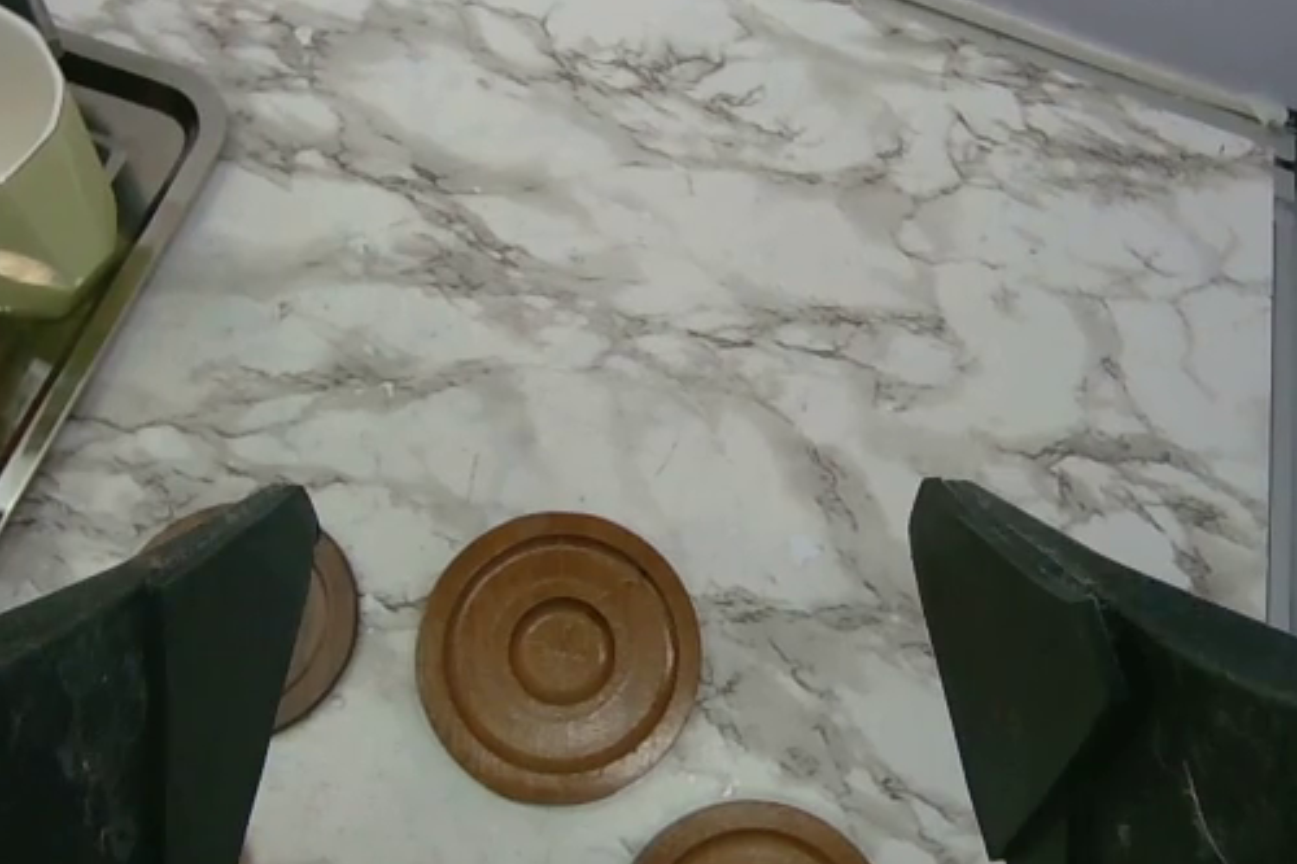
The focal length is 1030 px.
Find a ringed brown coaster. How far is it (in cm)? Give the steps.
Position in the image: (559, 639)
Edge pixels: (559, 515), (559, 803)
Size in pixels = 803 - 515 = 288 px
Physical size ≈ 10.7 cm
Distance = focal length · physical size / size in pixels = 1030 · 10.7 / 288 = 38.3 cm
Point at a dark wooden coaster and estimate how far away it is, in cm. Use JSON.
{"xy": [328, 629], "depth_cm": 38.3}
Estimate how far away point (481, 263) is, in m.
0.463
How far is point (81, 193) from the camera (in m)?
0.371
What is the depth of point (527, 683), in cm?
39.0
